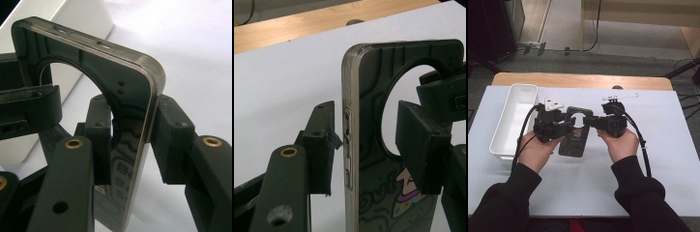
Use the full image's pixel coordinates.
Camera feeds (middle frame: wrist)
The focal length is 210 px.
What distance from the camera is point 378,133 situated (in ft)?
0.289

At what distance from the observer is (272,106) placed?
0.892 feet

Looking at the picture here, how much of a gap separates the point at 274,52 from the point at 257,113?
11.8 centimetres

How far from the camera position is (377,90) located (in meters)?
0.084

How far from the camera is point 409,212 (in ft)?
0.413

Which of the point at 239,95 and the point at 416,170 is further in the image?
the point at 239,95

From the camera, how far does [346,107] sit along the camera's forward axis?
8.4cm

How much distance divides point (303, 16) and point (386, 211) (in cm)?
42.4

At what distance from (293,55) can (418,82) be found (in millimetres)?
200

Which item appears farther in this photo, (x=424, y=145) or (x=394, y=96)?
(x=394, y=96)

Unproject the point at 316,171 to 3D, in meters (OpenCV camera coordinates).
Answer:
(-0.012, 0.020, 0.077)

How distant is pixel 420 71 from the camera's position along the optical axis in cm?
34.1

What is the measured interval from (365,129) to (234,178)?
193mm

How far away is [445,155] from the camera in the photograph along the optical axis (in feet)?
0.248

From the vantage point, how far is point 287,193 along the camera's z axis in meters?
0.054

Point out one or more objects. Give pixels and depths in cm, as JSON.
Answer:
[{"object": "phone", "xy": [367, 97], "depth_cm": 8.1}]

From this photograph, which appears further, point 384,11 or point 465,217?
point 384,11

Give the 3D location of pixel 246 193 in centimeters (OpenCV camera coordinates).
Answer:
(-3.1, 2.3, 6.2)
